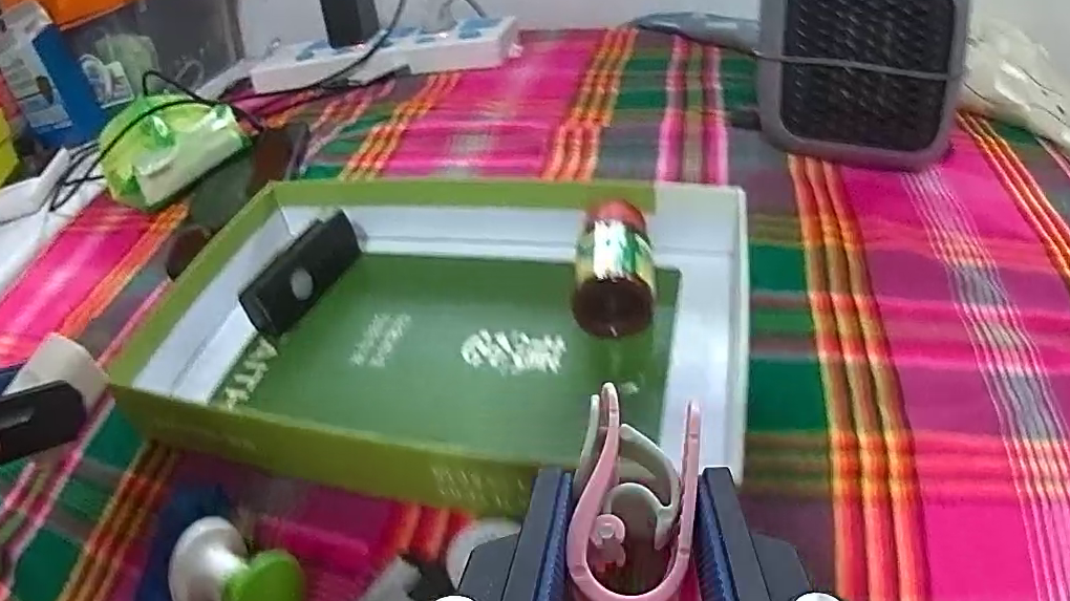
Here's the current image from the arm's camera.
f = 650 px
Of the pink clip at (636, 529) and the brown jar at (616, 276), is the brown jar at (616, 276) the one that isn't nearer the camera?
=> Yes
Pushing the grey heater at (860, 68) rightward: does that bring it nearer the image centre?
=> No
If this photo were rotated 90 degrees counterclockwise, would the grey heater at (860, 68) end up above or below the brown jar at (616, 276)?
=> Above
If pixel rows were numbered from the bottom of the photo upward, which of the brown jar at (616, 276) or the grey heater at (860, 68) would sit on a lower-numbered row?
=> The brown jar
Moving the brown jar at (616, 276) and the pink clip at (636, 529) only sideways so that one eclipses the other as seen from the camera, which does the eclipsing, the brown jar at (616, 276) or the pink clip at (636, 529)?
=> The pink clip
